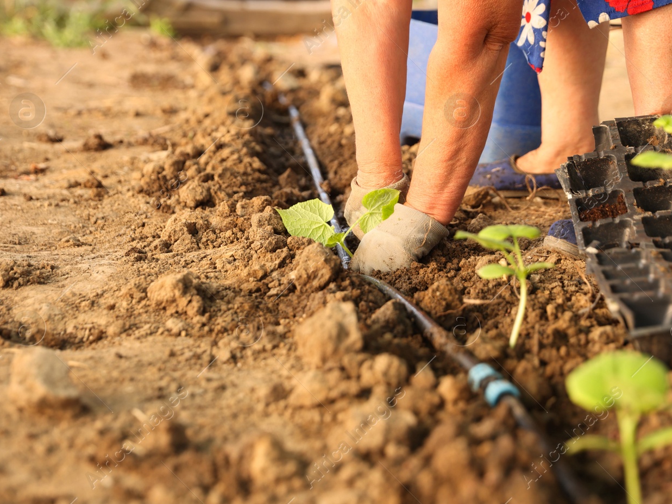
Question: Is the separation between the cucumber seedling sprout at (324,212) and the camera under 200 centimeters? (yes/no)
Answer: Yes

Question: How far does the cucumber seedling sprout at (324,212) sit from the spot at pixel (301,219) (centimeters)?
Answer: Approx. 2.4 centimeters

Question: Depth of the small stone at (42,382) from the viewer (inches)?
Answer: Approx. 28.2 inches

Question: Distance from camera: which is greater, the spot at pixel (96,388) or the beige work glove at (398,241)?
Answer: The beige work glove at (398,241)

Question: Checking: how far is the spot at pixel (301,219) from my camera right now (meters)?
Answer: Approx. 0.942 meters

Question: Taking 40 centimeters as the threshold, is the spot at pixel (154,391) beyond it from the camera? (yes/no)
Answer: Yes

